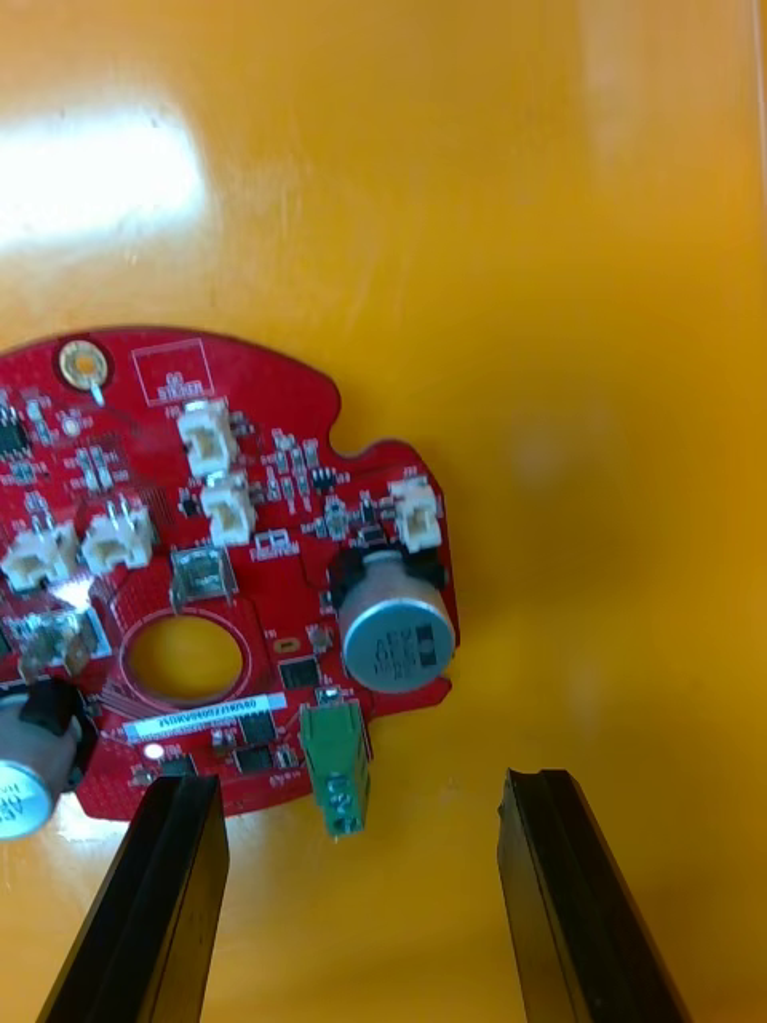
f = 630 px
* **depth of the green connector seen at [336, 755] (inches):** 4.1
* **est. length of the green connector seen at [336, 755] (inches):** 0.8
